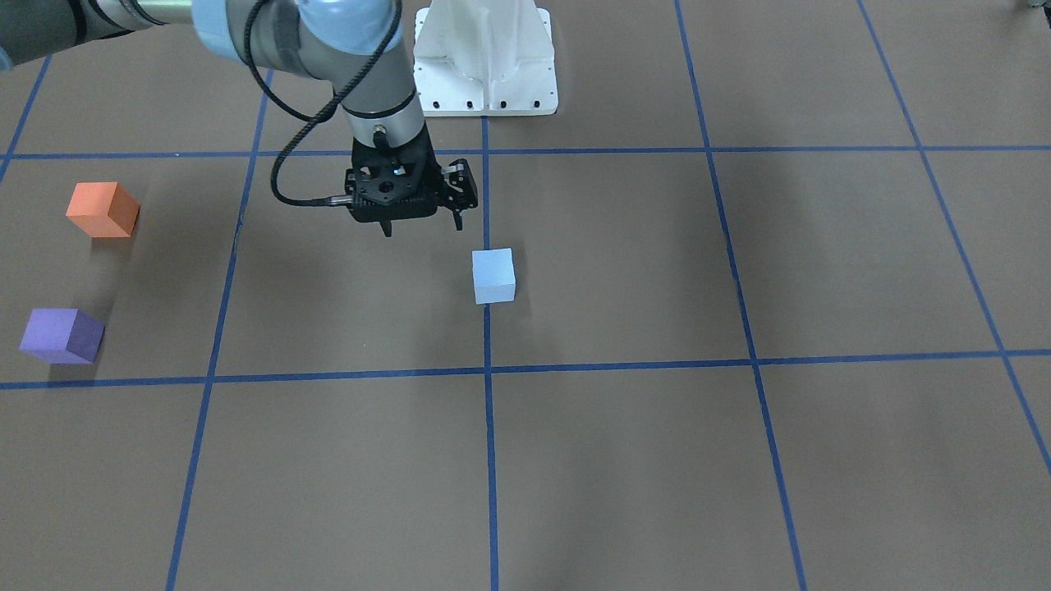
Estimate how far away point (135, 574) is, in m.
0.705
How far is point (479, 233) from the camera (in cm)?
92.7
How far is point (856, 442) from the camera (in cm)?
81.3
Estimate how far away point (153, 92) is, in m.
1.014
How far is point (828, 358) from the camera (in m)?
0.871
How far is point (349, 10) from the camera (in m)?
0.446
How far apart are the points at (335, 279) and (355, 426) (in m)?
0.236
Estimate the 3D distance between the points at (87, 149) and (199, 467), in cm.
60.3
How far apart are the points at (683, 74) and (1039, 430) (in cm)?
81.6
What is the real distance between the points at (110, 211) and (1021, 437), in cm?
138.7
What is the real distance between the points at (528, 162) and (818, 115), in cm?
56.1
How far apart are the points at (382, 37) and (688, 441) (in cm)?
64.2
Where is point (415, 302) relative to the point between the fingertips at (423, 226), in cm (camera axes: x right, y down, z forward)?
-3.9, 9.9, 14.1
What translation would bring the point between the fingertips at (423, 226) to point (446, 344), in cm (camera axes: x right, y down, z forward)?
1.4, 16.1, 11.4
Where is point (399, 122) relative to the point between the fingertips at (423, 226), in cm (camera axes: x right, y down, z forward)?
1.2, -7.6, -19.1
